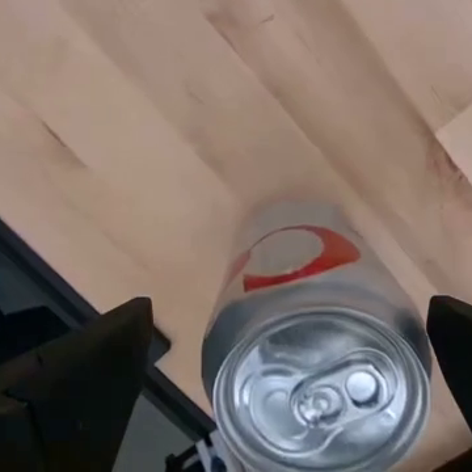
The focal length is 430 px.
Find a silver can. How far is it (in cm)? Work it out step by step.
Location: (317, 352)
Edge pixels: (205, 336), (425, 336)
Apparent size = 425 - 205 = 220 px
Actual size ≈ 5.3 cm
Depth = focal length * actual size / apparent size = 430 * 5.3 / 220 = 10.4 cm
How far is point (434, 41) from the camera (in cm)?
18.7
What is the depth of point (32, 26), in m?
0.200
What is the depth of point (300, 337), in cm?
9.5
